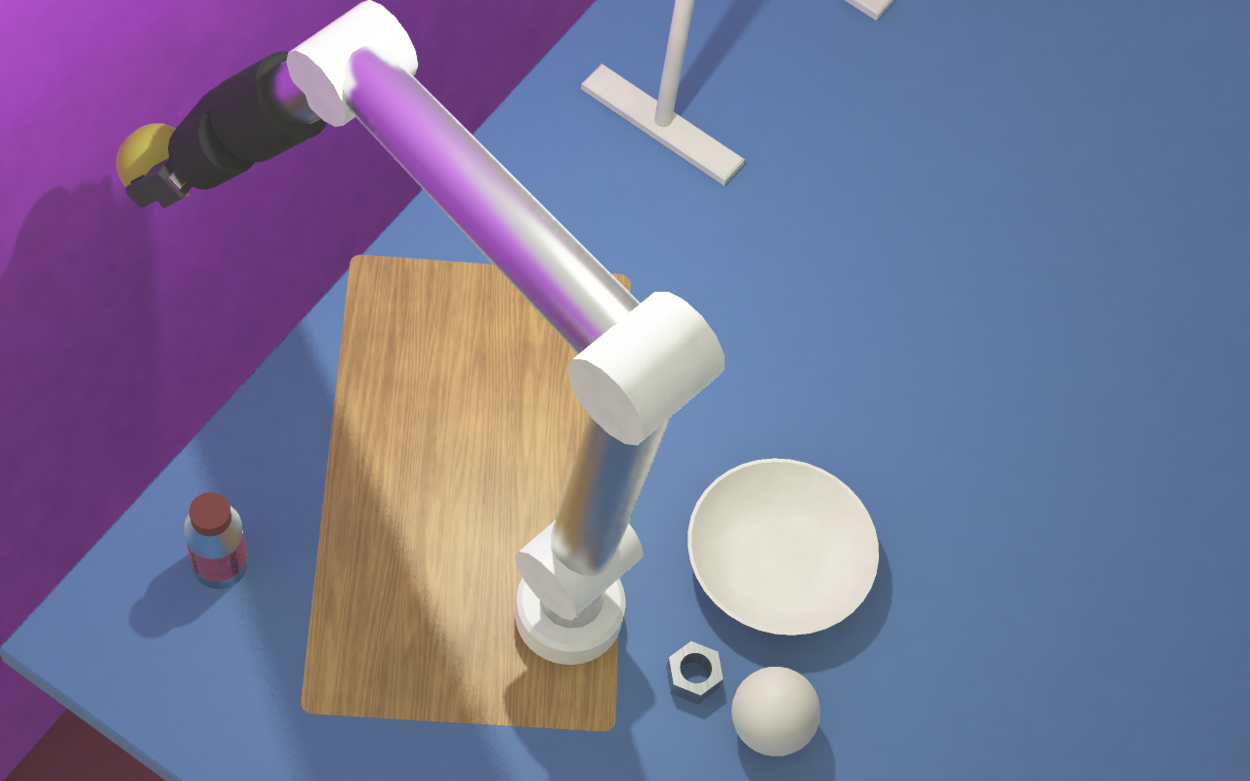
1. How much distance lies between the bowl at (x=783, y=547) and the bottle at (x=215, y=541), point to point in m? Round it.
0.4 m
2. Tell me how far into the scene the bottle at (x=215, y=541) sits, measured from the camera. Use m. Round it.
1.5 m
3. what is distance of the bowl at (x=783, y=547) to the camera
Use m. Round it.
1.7 m
